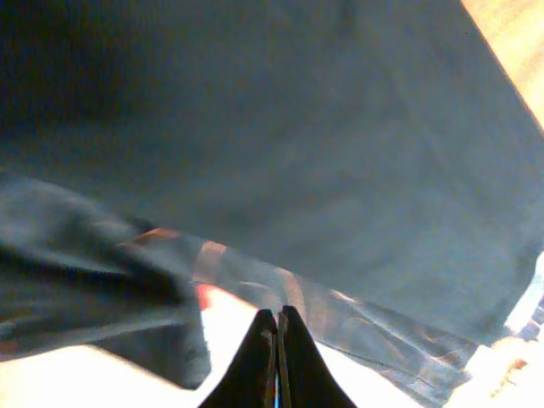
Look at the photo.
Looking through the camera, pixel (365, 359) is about 10 inches away.
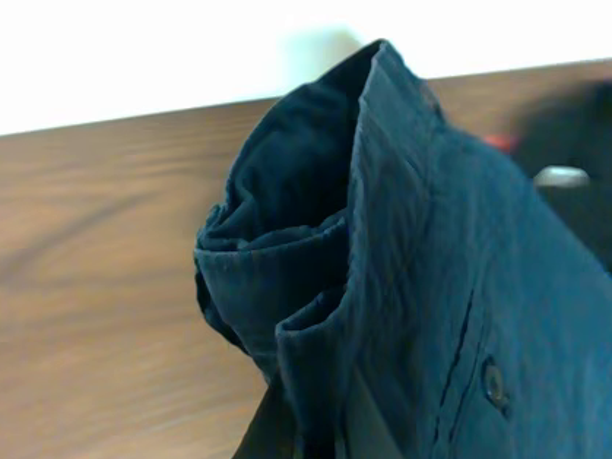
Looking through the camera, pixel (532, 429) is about 10 inches away.
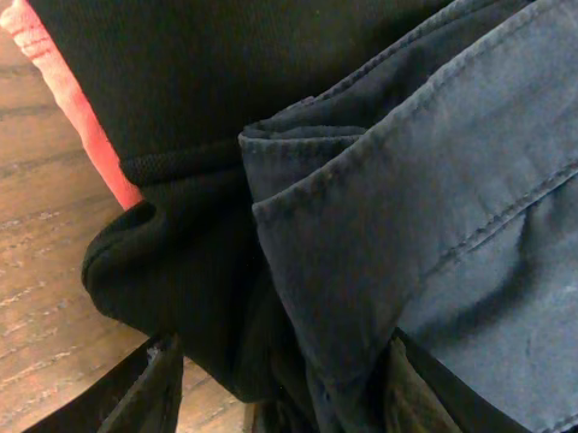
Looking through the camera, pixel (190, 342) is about 4 inches away.
